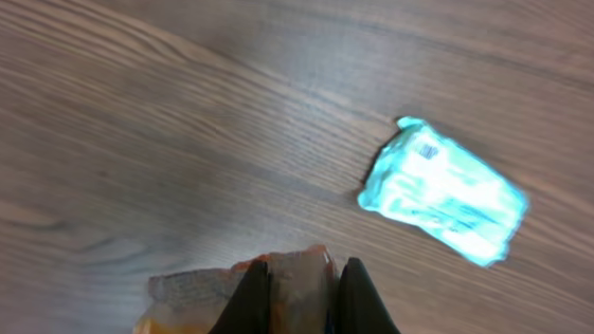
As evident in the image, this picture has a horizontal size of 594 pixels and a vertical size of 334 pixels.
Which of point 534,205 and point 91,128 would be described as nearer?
point 91,128

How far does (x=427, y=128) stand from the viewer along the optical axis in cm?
26.6

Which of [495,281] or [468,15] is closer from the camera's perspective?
[468,15]

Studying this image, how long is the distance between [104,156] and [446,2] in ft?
0.943

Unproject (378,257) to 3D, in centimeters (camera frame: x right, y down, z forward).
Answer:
(7.0, 7.8, 30.1)

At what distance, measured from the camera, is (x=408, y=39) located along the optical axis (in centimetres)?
26.7

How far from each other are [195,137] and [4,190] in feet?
0.483

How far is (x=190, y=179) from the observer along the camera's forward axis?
26.5cm

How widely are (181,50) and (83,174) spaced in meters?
0.120

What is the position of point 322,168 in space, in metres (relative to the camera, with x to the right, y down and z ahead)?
(0.020, 0.001, 0.278)

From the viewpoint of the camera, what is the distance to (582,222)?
12.67 inches

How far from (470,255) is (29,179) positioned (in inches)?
13.65

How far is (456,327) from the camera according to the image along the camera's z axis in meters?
0.326

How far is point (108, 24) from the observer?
9.28 inches

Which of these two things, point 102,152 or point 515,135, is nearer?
point 102,152

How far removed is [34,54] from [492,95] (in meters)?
0.352

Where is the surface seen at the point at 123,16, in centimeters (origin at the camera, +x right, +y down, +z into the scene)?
(-12.4, -10.7, 23.6)

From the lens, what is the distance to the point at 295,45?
0.257 metres

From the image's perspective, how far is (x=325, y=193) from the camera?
283 mm

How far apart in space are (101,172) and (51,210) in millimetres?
49

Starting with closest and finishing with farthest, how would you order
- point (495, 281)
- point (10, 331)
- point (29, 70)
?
point (29, 70)
point (10, 331)
point (495, 281)

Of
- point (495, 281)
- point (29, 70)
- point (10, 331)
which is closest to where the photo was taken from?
point (29, 70)

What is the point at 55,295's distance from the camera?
0.269 metres
